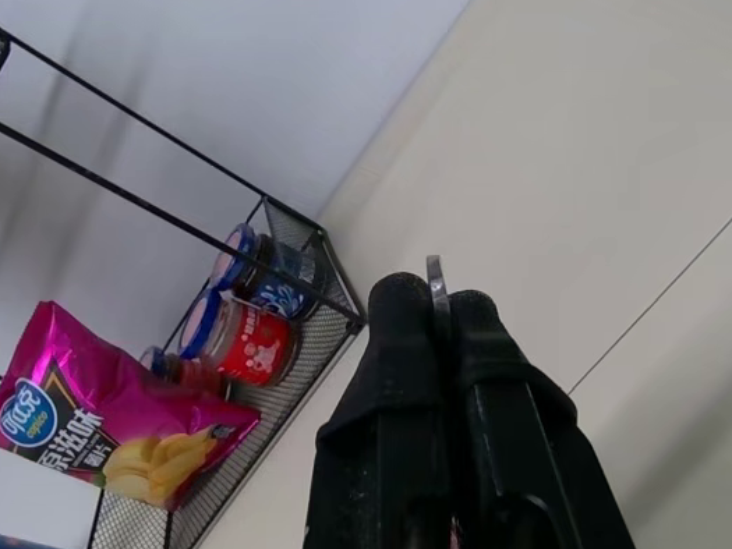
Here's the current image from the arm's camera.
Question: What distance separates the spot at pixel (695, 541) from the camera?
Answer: Roughly 16 cm from the viewpoint.

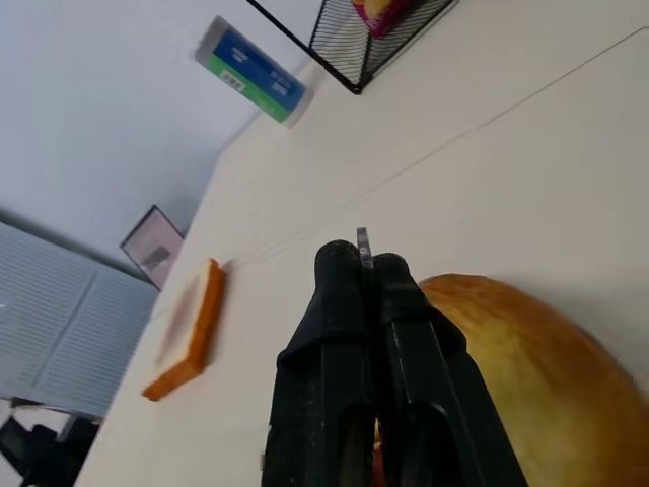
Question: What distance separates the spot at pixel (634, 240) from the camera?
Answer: Roughly 13 cm from the viewpoint.

